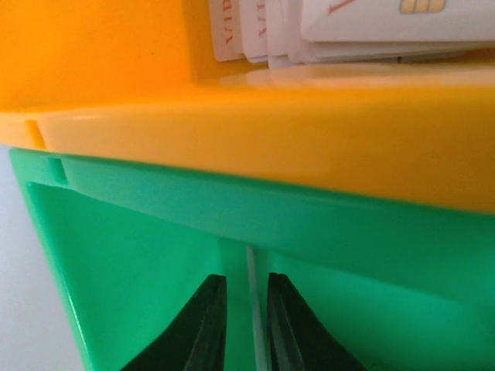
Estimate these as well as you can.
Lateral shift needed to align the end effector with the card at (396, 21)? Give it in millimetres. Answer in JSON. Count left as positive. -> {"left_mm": -34}
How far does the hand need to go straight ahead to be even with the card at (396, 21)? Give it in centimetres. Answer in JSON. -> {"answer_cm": 0.9}
